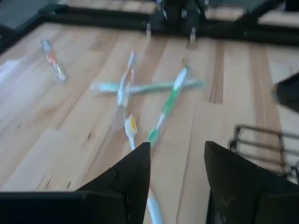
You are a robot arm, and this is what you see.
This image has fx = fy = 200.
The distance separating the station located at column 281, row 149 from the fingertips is 23 centimeters.
